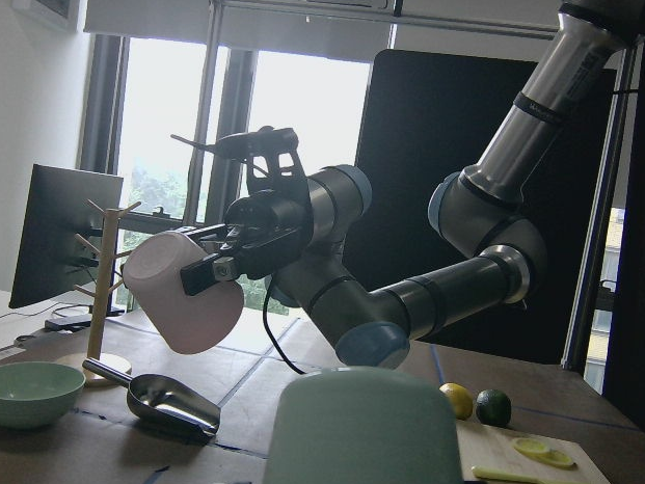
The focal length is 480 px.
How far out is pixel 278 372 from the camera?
1.005m

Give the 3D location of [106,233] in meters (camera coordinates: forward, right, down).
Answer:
(0.832, -0.372, -0.015)

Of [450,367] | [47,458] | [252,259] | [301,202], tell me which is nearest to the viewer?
[252,259]

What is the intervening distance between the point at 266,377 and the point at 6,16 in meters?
2.435

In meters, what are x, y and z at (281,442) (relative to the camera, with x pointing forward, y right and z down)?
(0.145, -0.012, 0.061)

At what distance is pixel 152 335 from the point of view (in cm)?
110.3

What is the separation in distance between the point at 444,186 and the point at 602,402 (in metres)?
0.702

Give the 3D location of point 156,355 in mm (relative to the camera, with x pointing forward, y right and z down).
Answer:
(991, -341, 233)

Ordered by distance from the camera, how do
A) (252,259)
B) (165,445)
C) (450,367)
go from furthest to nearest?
(450,367), (165,445), (252,259)

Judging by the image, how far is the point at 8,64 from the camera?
243.2cm

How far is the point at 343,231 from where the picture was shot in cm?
55.8

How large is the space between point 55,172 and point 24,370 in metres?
0.538

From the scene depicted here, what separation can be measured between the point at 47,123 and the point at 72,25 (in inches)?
22.54

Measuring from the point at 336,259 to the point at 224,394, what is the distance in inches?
16.77

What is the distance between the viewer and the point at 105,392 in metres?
0.785

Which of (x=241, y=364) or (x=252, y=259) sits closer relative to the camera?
(x=252, y=259)

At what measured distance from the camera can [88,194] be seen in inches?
49.60

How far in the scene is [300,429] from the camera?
0.468ft

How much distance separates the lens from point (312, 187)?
20.56 inches

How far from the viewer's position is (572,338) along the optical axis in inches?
55.61

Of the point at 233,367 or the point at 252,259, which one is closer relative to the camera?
the point at 252,259

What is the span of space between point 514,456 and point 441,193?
44.4 centimetres
